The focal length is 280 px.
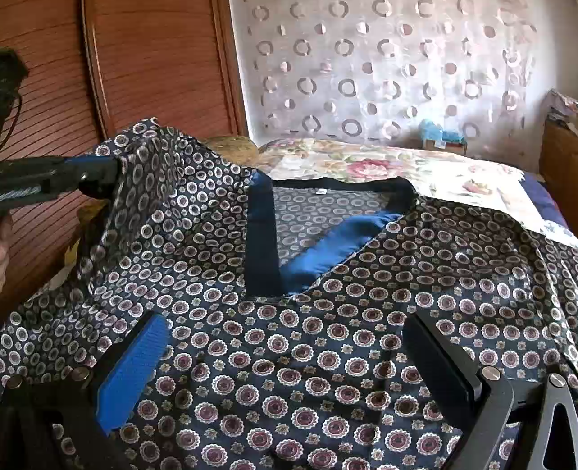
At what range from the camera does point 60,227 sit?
0.610m

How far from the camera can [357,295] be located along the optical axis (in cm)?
21.4

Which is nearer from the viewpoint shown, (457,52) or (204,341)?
(204,341)

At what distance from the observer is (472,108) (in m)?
1.461

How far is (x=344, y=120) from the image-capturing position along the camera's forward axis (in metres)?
1.909

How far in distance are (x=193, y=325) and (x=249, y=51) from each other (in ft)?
7.392

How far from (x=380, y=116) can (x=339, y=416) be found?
6.568 feet

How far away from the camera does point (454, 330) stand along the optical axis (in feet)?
0.558

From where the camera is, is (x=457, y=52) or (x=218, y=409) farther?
(x=457, y=52)

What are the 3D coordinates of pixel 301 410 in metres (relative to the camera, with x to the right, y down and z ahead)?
(0.007, 0.103, 0.141)

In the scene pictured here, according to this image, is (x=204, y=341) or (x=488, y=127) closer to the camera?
(x=204, y=341)

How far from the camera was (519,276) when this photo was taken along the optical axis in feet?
0.633

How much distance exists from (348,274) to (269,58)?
83.66 inches

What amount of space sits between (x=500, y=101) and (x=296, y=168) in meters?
1.534

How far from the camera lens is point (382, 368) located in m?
0.158

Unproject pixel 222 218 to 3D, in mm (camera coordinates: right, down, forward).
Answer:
(-78, -19, 325)

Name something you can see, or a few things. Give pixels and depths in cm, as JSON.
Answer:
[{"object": "shirt", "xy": [333, 332], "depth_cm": 18.7}]

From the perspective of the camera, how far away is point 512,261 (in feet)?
0.685
